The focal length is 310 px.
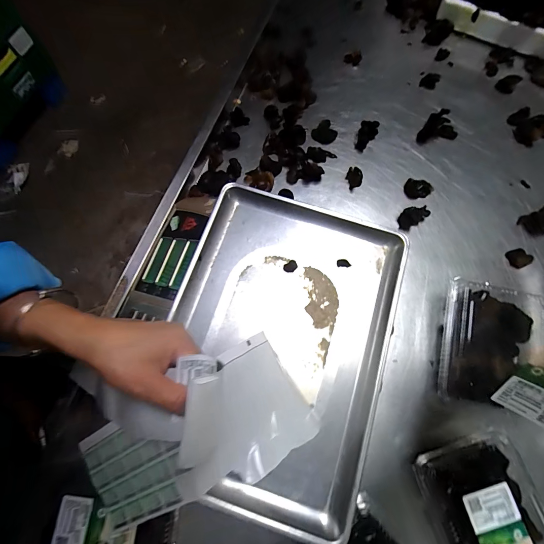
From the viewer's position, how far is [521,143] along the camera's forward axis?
1.846 feet

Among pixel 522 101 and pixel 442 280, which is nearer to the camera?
pixel 442 280

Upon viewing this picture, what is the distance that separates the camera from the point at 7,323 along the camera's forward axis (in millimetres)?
264

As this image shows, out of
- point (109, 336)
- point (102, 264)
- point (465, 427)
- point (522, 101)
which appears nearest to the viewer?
point (109, 336)

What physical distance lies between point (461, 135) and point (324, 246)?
403mm

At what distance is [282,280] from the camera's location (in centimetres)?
37.6

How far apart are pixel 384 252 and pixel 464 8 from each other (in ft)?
1.952

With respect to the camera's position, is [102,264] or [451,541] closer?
[451,541]

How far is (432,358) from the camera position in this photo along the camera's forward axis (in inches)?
18.01

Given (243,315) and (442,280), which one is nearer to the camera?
(243,315)

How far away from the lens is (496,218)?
52.1 cm

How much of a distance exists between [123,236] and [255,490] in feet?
3.991

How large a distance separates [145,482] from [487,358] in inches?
17.10

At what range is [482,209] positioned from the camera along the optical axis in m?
0.527

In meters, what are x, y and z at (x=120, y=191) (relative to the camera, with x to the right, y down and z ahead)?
(-0.721, -0.382, 1.437)

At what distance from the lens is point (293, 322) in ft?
1.185

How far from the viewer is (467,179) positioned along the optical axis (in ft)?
1.784

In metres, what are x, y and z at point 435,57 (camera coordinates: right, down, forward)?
(0.331, -0.436, 0.614)

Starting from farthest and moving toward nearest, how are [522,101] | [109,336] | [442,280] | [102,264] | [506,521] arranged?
[102,264] > [522,101] > [442,280] > [506,521] > [109,336]

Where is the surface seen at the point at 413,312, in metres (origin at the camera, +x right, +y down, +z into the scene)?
(0.216, 0.061, 0.473)

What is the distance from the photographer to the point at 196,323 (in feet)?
1.158

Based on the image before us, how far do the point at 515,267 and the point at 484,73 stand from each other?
0.405 m

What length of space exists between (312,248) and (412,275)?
0.211m
